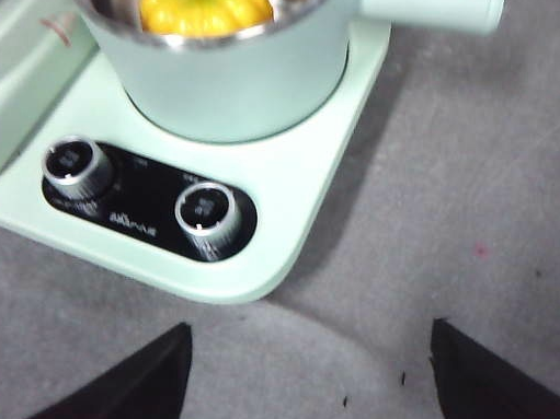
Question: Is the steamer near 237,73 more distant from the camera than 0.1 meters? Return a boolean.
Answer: true

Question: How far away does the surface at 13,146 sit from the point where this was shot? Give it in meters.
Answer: 0.314 meters

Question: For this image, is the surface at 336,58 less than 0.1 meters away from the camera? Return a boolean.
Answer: false

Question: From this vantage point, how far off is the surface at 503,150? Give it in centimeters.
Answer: 35.2 centimeters

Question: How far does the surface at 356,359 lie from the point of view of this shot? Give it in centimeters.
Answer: 29.8 centimeters

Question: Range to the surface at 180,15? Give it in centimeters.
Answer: 29.5 centimeters

